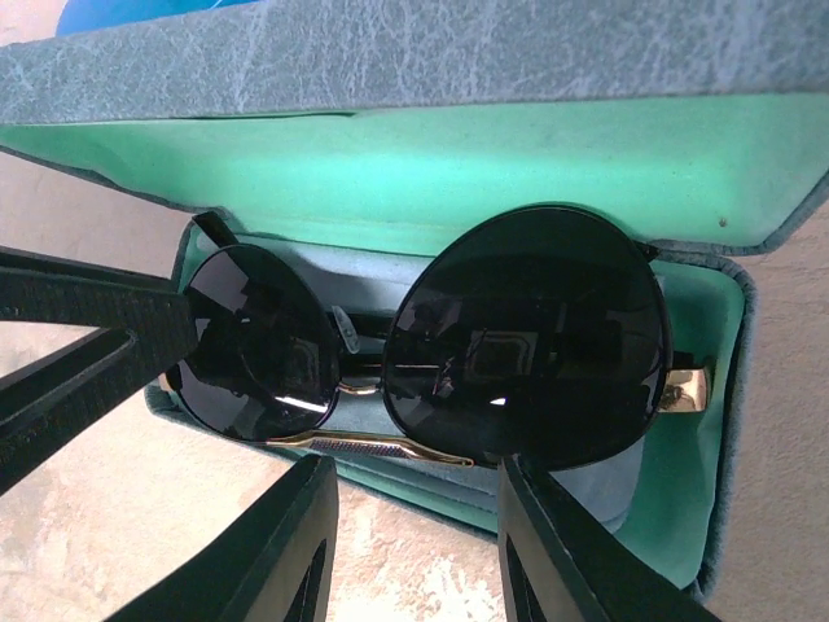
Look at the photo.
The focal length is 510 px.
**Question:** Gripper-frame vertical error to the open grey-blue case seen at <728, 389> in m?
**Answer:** 0.018 m up

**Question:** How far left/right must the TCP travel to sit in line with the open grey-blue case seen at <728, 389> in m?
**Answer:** 0.057 m right

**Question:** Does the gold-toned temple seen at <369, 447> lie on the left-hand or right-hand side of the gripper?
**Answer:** left

